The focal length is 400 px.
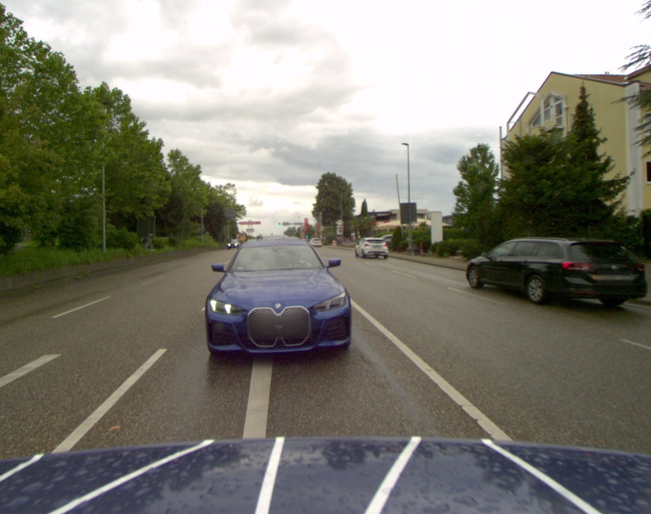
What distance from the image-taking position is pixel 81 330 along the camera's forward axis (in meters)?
7.27

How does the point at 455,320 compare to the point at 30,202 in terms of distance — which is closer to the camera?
the point at 455,320

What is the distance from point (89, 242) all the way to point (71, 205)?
6.39ft

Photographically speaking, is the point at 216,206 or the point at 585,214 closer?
the point at 585,214

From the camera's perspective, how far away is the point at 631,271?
24.7ft

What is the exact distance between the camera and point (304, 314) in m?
4.69

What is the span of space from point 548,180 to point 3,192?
2012cm

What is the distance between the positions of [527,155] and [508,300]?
10224mm

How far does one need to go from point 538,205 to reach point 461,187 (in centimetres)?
3098

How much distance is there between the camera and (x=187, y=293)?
469 inches

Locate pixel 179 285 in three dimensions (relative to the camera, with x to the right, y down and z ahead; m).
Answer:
(-5.33, 1.01, 14.10)

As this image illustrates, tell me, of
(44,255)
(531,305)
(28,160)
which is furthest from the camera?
(44,255)

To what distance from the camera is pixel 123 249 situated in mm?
22718

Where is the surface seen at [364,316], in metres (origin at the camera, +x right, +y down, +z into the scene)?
(0.72, 1.16, 8.09)

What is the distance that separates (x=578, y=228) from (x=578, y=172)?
237 centimetres

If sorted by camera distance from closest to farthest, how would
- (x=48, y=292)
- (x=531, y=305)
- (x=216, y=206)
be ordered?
(x=531, y=305) → (x=48, y=292) → (x=216, y=206)

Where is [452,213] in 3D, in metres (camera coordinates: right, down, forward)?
(14.22, -5.14, 47.97)

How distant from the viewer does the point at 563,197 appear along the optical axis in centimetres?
1750

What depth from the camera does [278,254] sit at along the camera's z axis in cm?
654

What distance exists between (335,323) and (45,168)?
40.2ft

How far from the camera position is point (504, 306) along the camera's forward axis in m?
9.81

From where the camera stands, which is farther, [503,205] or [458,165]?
[458,165]

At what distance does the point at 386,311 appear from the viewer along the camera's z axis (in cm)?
884
